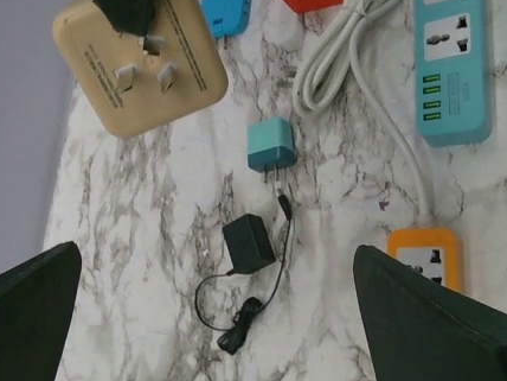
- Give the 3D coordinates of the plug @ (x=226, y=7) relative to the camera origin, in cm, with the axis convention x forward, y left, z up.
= [52.9, 1.2, 21.7]
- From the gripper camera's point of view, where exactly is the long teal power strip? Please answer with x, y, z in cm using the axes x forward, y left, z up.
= [34.8, -16.3, 7.1]
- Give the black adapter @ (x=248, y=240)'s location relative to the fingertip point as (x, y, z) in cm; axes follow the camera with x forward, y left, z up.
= [29.1, -1.7, -2.1]
